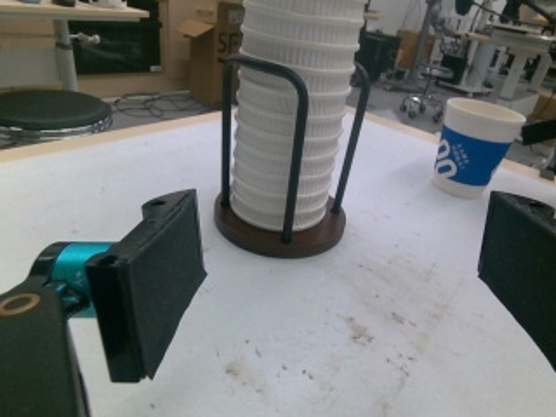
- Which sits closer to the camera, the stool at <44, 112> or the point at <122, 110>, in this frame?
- the stool at <44, 112>
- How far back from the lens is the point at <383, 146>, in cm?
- 51.4 cm
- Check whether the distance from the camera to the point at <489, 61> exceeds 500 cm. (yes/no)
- no
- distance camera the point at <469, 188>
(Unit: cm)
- 38.8 cm
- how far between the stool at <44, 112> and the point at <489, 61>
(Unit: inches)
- 173.2 in
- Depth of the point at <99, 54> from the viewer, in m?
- 2.360 m
